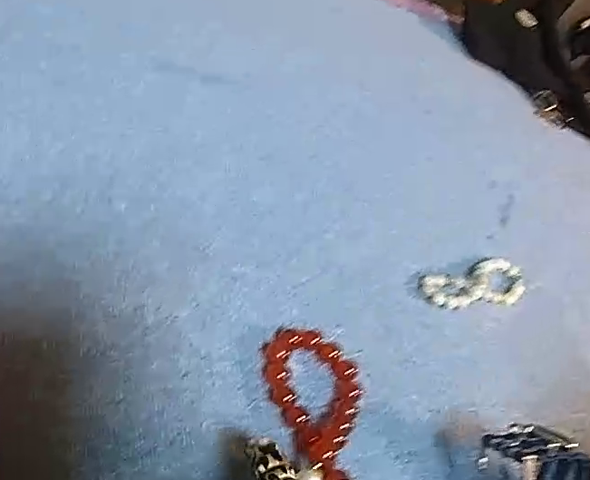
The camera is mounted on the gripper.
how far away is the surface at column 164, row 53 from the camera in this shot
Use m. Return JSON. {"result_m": 0.279}
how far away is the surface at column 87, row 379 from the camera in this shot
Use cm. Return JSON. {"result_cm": 14.7}
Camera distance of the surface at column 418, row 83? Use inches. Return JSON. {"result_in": 15.8}
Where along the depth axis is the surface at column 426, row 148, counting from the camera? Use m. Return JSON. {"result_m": 0.332}
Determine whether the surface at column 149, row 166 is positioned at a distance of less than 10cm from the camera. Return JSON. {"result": false}
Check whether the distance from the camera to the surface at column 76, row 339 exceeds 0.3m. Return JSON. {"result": false}
